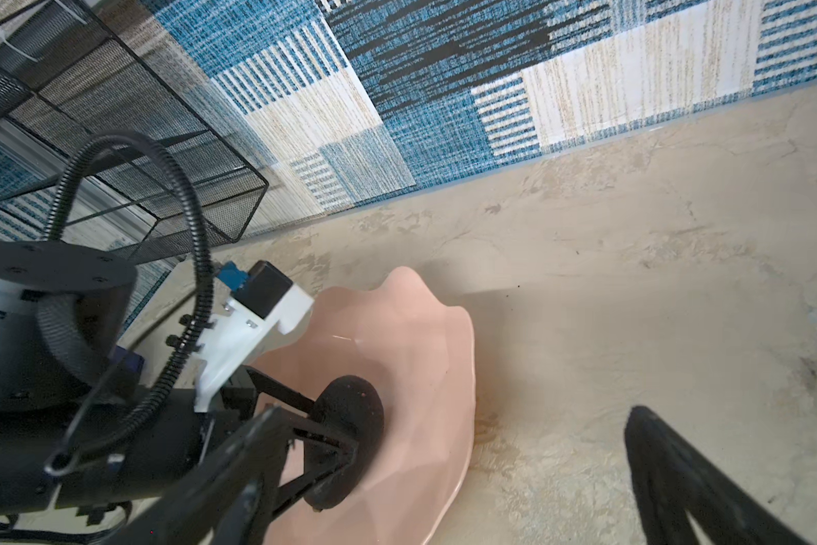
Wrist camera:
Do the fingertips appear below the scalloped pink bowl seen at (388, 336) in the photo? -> Yes.
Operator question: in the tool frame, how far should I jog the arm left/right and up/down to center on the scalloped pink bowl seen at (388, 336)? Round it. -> Move the gripper 0.08 m left and 0.17 m down.
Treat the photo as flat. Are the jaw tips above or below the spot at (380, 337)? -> The jaw tips appear below the spot at (380, 337) in the photo.
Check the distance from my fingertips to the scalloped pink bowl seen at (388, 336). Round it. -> That's about 0.30 m.
